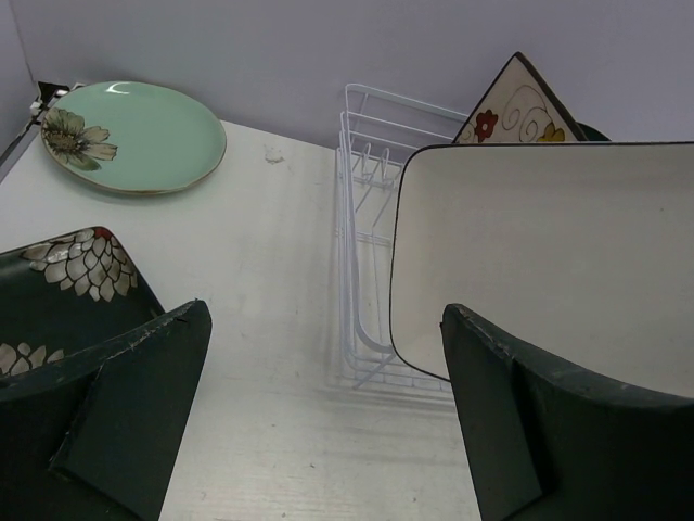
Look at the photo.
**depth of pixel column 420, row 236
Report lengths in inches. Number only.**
12

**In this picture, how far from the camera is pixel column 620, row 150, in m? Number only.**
0.25

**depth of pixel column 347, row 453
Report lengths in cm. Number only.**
38

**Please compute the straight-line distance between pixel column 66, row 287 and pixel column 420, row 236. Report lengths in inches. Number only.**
12

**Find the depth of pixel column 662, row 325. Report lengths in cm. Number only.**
25

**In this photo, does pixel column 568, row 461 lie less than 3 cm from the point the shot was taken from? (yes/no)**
No

